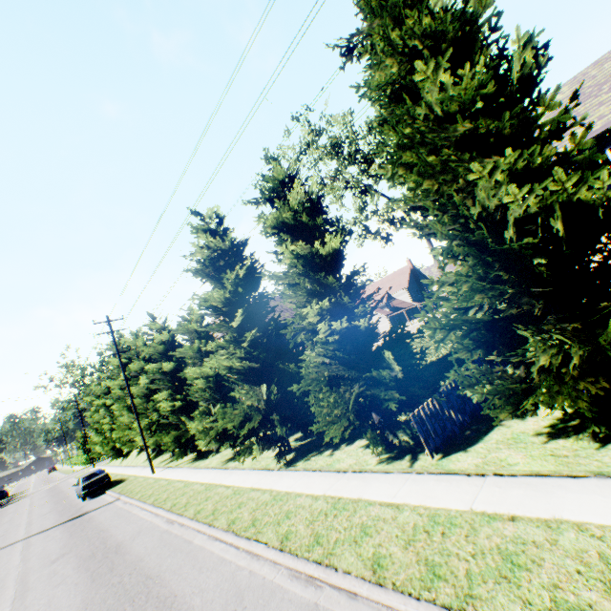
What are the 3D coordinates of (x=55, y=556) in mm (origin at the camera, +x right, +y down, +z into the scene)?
(-10164, 10203, 12438)

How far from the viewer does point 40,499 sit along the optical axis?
33.3 meters

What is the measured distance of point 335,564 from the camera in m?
5.46

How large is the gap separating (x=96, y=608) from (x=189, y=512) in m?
3.75

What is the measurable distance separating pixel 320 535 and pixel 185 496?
356 inches

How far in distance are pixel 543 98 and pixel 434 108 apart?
185 centimetres

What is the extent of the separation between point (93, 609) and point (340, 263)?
11.1m

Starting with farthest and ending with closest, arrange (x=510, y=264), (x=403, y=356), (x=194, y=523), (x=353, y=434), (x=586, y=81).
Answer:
(x=586, y=81)
(x=353, y=434)
(x=194, y=523)
(x=403, y=356)
(x=510, y=264)

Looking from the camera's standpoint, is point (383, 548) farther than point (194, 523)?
No

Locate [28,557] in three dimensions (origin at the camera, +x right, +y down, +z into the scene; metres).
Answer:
(-12.57, 11.41, 13.85)

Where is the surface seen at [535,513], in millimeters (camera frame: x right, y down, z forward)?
(3635, 3287, 4836)

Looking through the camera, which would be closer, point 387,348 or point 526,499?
point 526,499

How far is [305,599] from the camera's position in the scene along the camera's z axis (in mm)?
5121

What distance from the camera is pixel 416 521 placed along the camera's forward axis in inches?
225

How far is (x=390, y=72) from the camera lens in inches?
267

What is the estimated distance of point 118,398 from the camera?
1328 inches

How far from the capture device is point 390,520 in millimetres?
6047

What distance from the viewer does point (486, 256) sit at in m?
6.31

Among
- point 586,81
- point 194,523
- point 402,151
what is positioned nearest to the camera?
point 402,151

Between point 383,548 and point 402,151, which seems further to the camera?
point 402,151

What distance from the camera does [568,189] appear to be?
4.85m

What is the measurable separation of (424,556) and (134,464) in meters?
34.2

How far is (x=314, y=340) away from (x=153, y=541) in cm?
850
